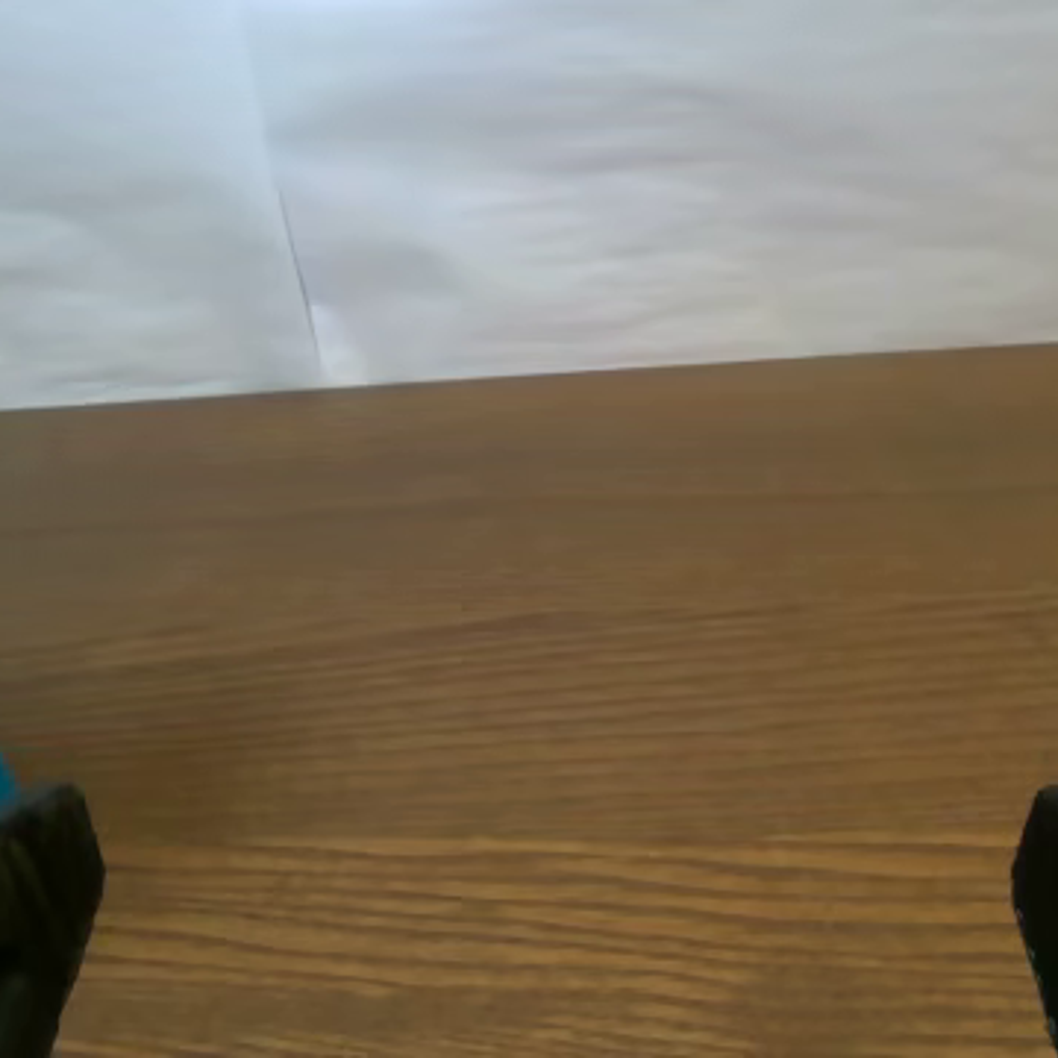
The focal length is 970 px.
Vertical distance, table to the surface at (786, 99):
16 centimeters.
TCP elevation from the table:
17 centimeters.
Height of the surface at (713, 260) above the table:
7 centimeters.
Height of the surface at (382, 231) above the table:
10 centimeters.
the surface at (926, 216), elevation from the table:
9 centimeters.
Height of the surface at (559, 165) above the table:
13 centimeters.
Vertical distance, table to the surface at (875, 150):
13 centimeters.
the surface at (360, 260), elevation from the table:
9 centimeters.
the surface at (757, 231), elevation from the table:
8 centimeters.
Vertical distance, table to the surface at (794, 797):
0 centimeters.
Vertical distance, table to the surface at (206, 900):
0 centimeters.
